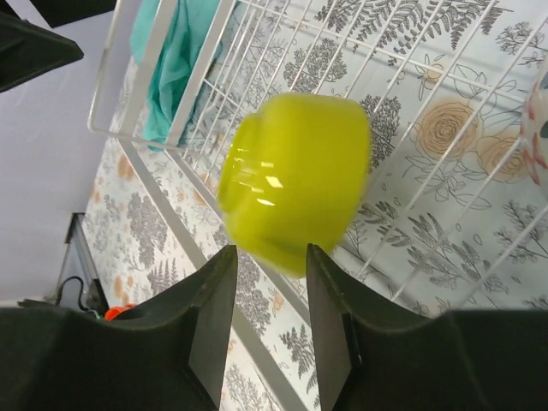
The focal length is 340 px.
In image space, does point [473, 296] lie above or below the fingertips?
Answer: below
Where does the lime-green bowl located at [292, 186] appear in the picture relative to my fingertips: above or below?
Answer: above
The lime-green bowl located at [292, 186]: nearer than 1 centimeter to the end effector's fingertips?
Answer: no
